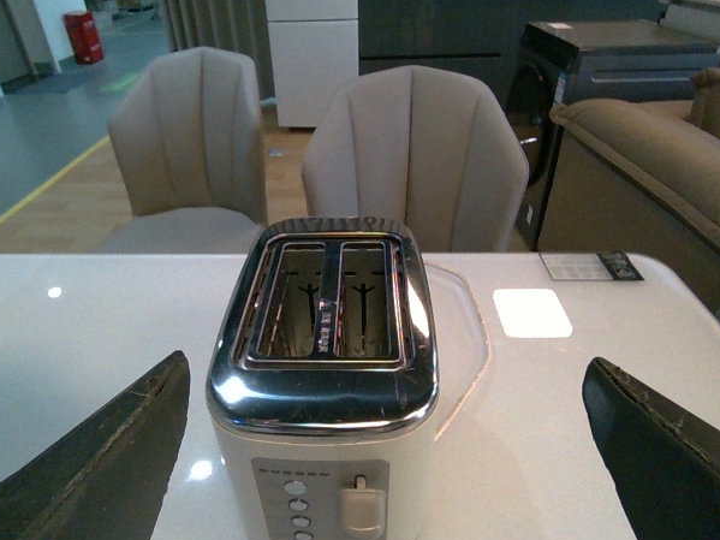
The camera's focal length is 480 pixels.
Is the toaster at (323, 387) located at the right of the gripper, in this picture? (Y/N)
N

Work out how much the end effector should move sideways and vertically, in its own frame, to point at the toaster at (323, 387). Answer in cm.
left: 2.2 cm, then down: 14.0 cm

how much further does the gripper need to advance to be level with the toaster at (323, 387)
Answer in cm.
approximately 13.7 cm

